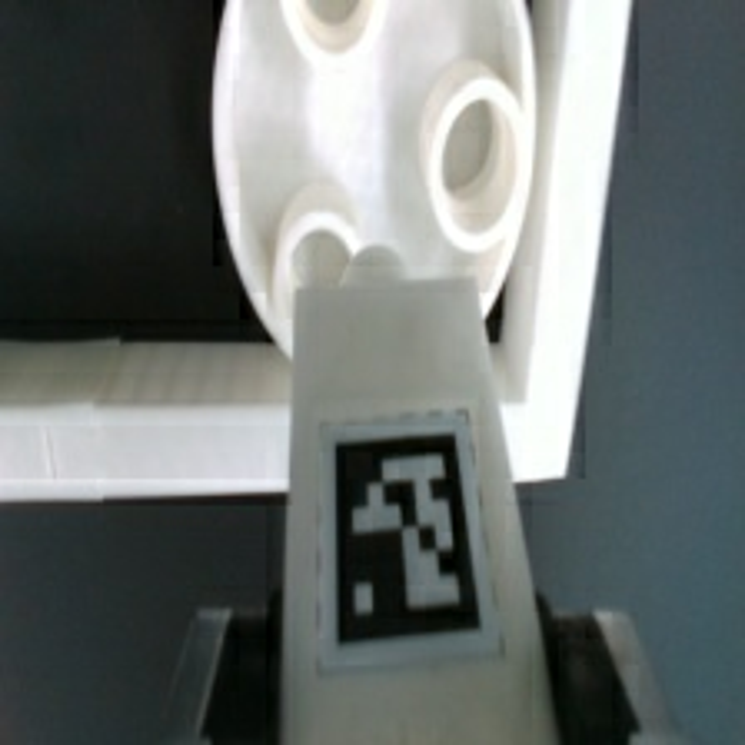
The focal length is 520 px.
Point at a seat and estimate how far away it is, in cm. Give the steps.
Location: (360, 134)
Opposite edges: (217, 177), (530, 177)
Span in pixels = 530 - 217 = 313 px
Actual span ~ 10.2 cm
Distance from the camera = focal length * actual span / span in pixels = 520 * 10.2 / 313 = 16.9 cm
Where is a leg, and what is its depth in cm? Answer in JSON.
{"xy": [507, 164], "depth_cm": 18.1}
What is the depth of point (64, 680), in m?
0.237
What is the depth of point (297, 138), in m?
0.183
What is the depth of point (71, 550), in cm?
22.1
